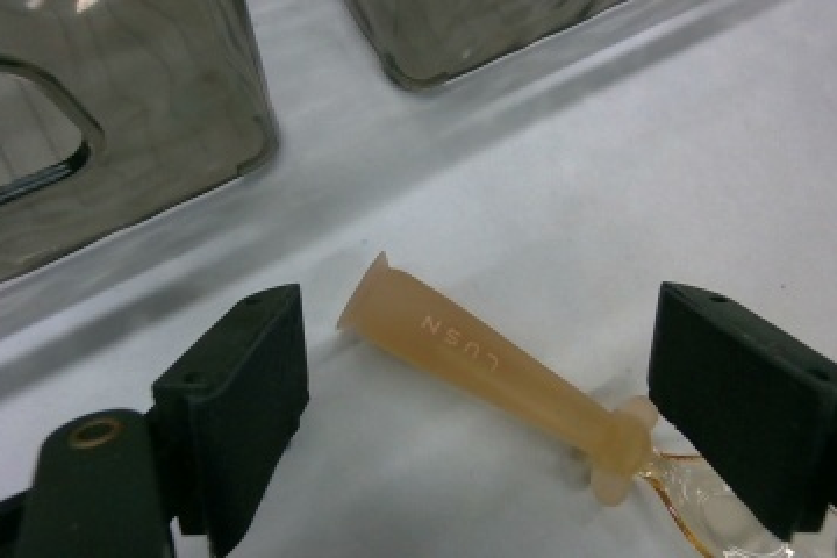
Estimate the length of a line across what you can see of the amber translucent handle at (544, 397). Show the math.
Real size ≈ 7.8 cm
Edge pixels: (363, 277), (642, 462)
Size in the image = √((642 − 363)² + (462 − 277)²) = 335 px
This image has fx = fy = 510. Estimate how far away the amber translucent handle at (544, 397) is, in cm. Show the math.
Distance from the camera = focal length × real size / size in the image = 510 × 7.8 / 335 = 11.9 cm
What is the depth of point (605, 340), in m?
0.134
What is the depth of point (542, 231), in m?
0.139
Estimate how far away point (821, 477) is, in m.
0.067
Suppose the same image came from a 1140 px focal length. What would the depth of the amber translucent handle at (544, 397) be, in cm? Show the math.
Distance from the camera = focal length × real size / size in the image = 1140 × 7.8 / 335 = 26.5 cm
